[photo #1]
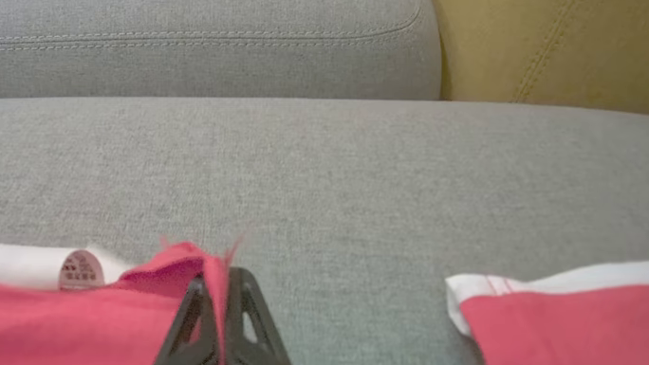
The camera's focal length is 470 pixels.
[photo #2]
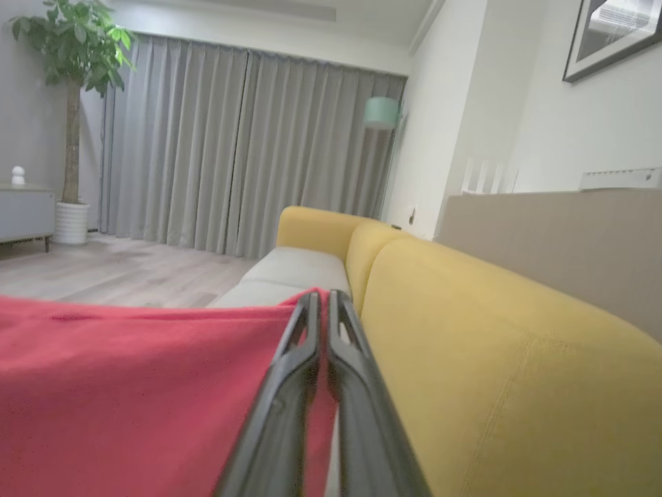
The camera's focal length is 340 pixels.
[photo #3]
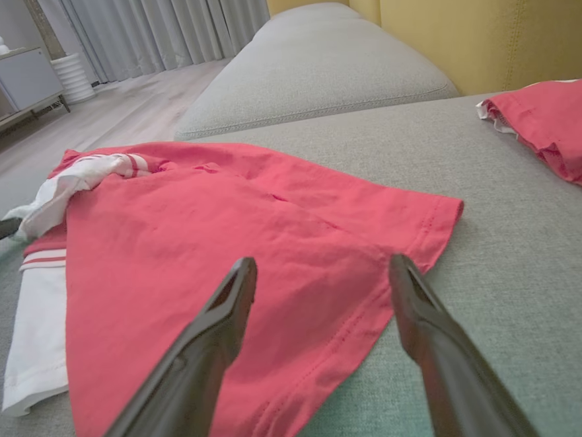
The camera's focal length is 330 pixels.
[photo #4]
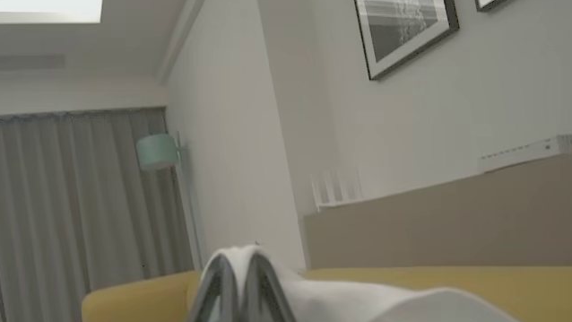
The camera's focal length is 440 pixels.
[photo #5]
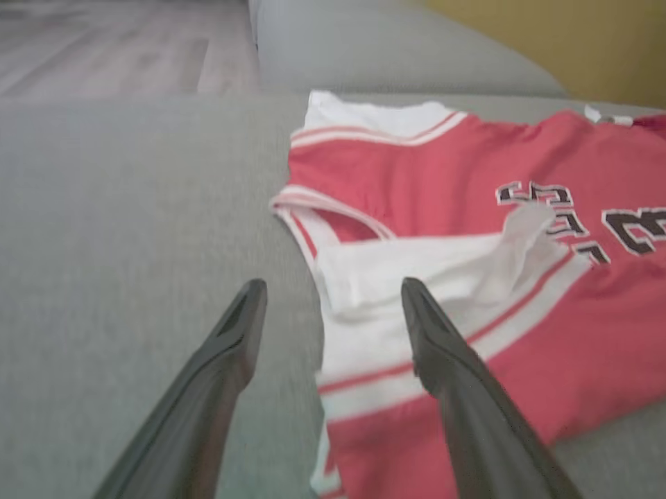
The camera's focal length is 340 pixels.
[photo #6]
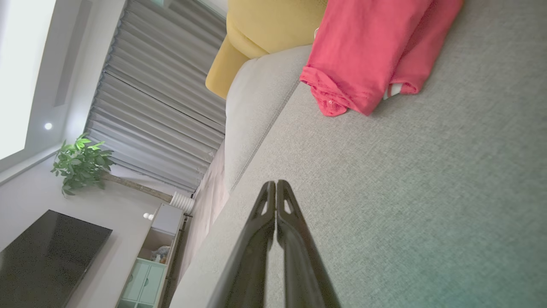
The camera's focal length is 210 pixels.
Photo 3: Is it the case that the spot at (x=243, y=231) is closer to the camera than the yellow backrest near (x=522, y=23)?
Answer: Yep
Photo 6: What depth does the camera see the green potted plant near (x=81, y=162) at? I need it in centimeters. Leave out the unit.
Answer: 270.6
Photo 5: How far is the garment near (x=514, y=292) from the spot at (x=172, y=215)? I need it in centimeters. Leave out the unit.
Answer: 18.6
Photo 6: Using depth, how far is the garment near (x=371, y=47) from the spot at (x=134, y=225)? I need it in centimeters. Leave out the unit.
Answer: 341.7
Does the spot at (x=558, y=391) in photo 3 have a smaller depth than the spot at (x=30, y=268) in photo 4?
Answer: Yep
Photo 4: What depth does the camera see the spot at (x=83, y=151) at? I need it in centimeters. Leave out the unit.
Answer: 336.5
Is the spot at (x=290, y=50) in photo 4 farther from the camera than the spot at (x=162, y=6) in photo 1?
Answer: Yep
